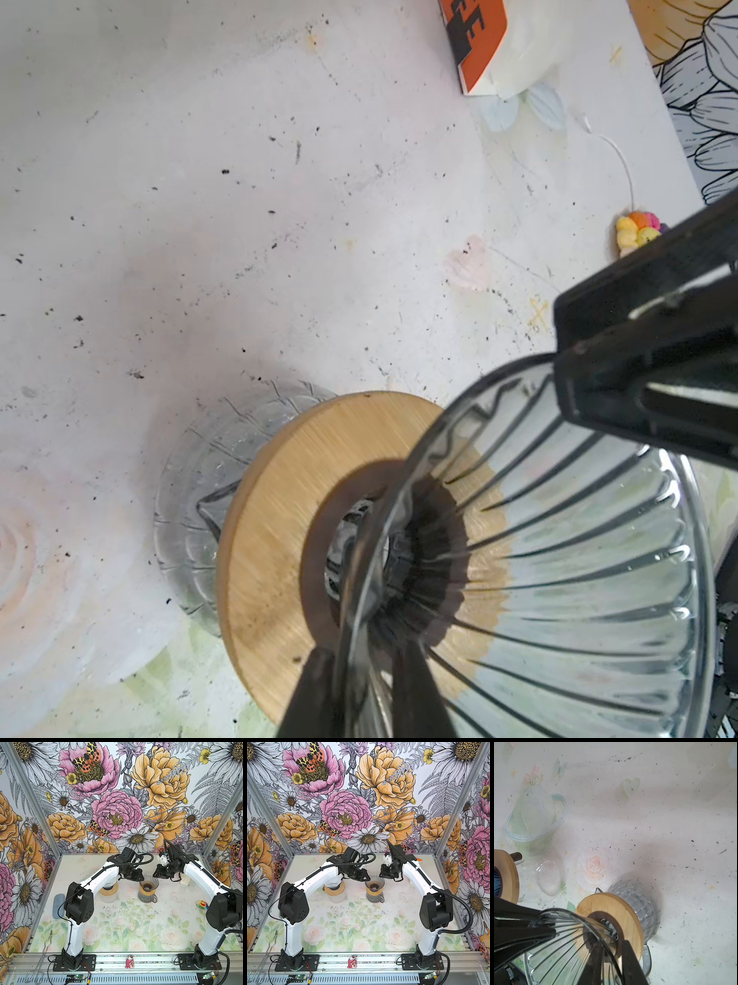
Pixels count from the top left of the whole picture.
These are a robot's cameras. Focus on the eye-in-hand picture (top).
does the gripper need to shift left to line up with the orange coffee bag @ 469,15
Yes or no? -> No
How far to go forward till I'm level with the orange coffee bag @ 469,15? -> Still 29.9 centimetres.
